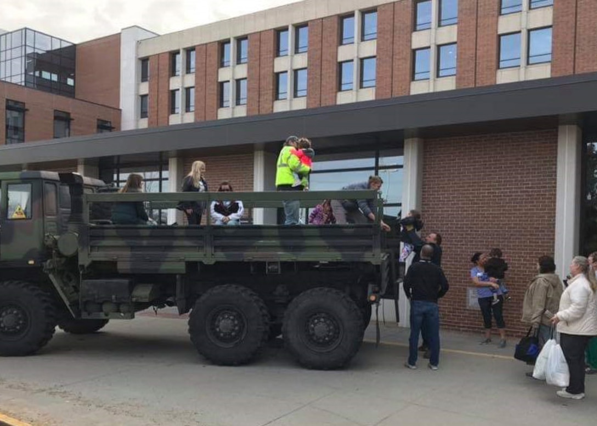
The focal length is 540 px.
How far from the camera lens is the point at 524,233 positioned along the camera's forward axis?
29.6 feet

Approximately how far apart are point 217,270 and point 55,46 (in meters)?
47.5

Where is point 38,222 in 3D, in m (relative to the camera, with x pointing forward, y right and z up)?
(7.32, -3.55, -0.13)

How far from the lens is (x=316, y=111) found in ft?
32.6

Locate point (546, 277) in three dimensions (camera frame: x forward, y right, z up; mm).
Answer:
(6375, 2951, -765)

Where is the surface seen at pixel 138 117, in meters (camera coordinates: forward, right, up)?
(44.69, -13.36, 8.02)

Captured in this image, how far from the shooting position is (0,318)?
23.7 feet

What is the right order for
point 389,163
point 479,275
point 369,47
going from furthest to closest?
point 369,47 → point 389,163 → point 479,275

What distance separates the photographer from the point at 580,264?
564cm

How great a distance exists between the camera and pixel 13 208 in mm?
7348

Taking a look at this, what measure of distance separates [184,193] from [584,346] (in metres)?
5.01

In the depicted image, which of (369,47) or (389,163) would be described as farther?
(369,47)

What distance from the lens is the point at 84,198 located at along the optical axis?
7.12 metres

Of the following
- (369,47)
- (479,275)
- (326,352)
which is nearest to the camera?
(326,352)

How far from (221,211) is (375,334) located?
3544 mm

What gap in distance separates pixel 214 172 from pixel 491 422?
9.06m

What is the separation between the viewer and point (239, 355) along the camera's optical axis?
6828 mm

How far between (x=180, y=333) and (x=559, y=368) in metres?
6.01

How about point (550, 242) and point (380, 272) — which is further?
point (550, 242)

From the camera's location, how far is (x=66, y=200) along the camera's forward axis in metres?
7.72

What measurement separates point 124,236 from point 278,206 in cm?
206

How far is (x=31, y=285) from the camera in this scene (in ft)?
24.1

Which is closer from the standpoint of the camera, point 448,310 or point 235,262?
point 235,262
